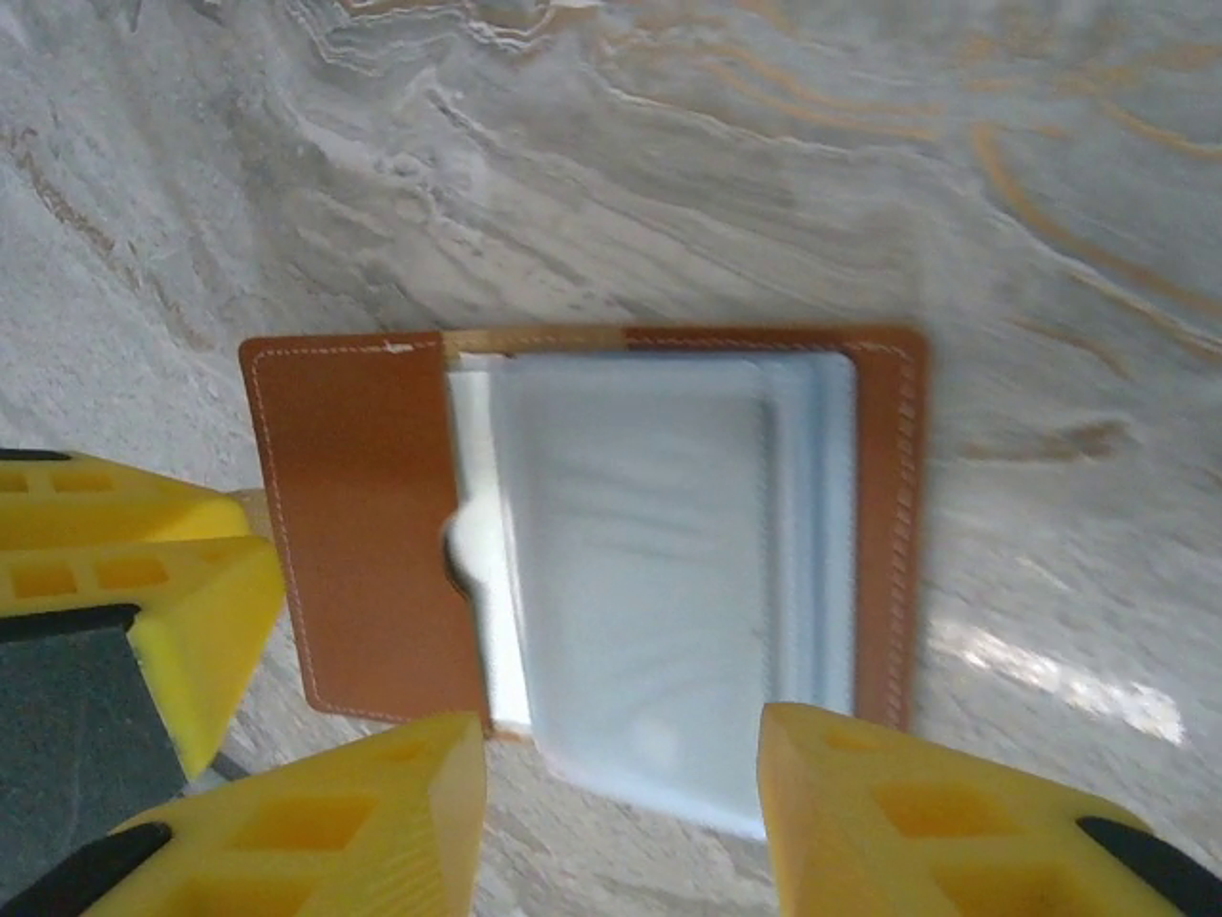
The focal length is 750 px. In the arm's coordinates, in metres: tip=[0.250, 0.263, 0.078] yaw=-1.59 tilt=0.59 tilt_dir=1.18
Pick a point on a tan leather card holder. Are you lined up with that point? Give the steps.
Tan leather card holder: pixel (350, 411)
Spot straight below the gripper: (767, 595)
Error right in the image ≈ -0.104 m
Error up in the image ≈ 0.027 m
Image right, in the arm's axes = (cos(yaw), sin(yaw)) = (cos(-1.59), sin(-1.59)) = (-0.019, -1.000)
Image up, in the arm's axes = (-sin(yaw), cos(yaw)) = (1.000, -0.019)
Move = error right × image right + error up × image up = -0.104 × (-0.019, -1.000) + 0.027 × (1.000, -0.019) = (0.029, 0.103) m
New position = tip + move = (0.250, 0.263) + (0.029, 0.103) = (0.279, 0.366) m
Distance to move = √(0.029² + 0.103²) = 0.107 m
Lined up (within 0.02 m)? 0.107 ≥ 0.02, so no
